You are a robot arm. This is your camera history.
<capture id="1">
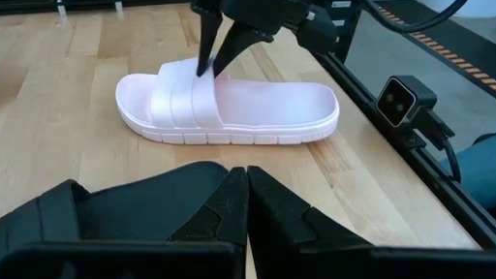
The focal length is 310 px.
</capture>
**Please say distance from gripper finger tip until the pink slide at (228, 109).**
Approximately 23.5 centimeters.

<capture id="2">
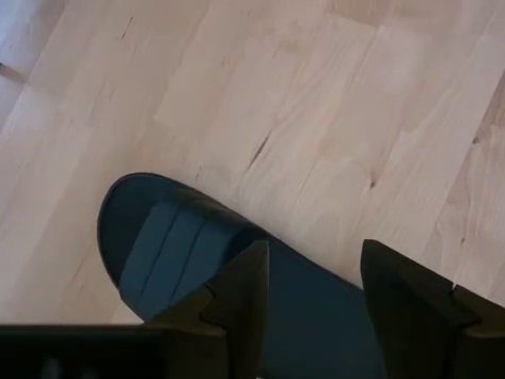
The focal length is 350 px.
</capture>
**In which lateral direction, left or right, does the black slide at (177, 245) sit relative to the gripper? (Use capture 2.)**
Left, I think.

